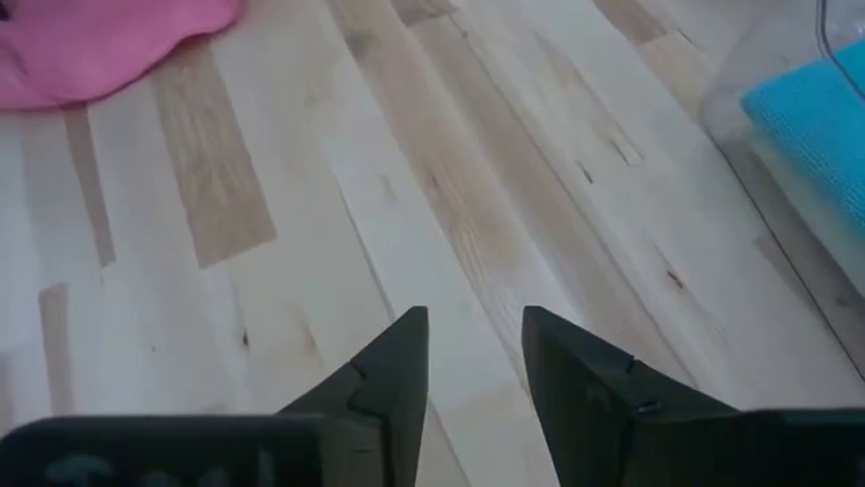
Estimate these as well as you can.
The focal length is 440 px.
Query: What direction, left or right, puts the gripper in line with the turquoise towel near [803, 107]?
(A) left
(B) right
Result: (B)
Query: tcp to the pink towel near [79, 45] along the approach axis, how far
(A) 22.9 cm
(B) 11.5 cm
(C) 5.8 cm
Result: (A)
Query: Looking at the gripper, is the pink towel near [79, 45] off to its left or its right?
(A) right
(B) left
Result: (B)
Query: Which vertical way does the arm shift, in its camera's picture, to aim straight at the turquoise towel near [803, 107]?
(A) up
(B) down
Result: (A)
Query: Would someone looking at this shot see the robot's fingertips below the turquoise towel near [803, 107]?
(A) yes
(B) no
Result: (A)
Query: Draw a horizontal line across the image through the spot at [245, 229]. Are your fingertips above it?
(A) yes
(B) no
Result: (B)
